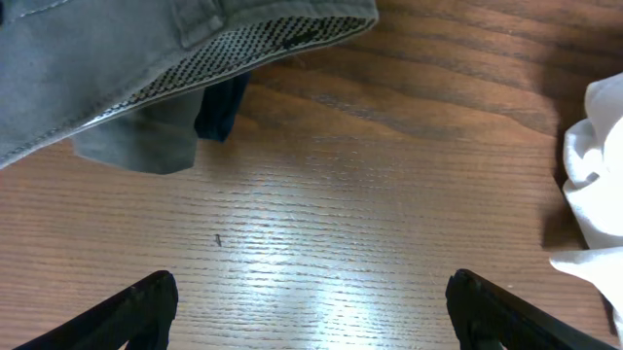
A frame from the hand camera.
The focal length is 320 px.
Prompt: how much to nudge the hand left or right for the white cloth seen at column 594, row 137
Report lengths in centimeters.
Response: Right: 14.7 centimeters

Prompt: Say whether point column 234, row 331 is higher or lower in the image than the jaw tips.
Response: Lower

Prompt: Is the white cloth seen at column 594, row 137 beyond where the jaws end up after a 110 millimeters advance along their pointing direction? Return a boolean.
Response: False

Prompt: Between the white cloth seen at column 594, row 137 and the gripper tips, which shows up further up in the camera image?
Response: The white cloth seen at column 594, row 137

